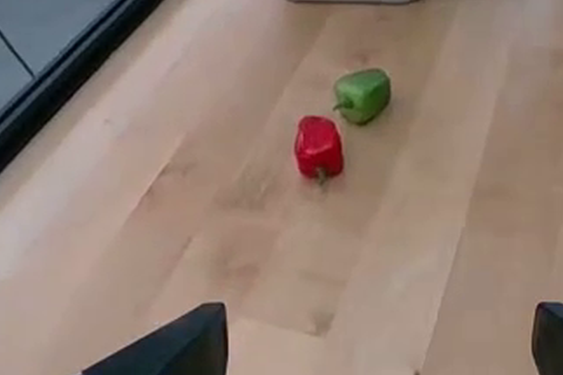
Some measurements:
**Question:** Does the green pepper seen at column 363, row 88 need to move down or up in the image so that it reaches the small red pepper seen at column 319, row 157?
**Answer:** Down.

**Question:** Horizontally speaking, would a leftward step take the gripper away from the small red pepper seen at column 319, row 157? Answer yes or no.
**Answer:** No.

